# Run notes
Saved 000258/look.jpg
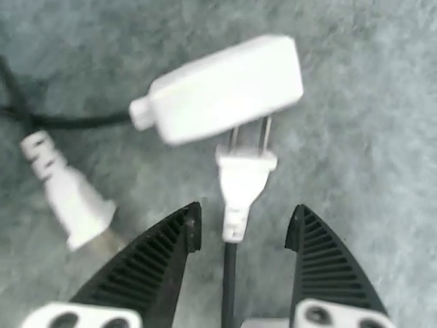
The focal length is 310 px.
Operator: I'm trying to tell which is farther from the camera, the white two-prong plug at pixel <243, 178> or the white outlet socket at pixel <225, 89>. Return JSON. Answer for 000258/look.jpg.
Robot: {"result": "white two-prong plug"}
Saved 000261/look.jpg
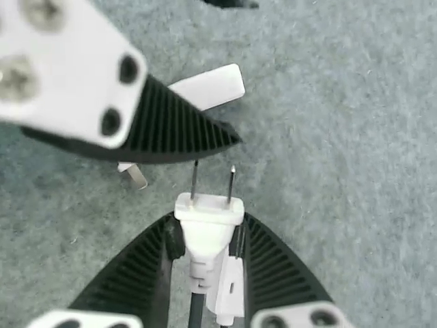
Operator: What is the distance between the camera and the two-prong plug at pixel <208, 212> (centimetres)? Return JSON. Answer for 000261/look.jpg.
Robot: {"result_cm": 12.2}
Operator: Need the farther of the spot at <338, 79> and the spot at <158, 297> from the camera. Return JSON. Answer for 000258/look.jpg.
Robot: {"result": "spot at <338, 79>"}
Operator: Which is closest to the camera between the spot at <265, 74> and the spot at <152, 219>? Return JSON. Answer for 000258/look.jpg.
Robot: {"result": "spot at <265, 74>"}
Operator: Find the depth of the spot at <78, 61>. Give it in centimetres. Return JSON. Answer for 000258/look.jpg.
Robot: {"result_cm": 11.2}
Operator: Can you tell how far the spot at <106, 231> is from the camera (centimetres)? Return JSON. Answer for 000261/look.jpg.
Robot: {"result_cm": 20.0}
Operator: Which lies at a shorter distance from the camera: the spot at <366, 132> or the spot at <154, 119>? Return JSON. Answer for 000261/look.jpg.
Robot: {"result": "spot at <154, 119>"}
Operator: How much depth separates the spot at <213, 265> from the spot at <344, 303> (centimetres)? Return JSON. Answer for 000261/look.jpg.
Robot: {"result_cm": 13.4}
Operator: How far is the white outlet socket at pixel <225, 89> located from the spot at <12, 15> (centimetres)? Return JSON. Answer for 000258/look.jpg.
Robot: {"result_cm": 7.9}
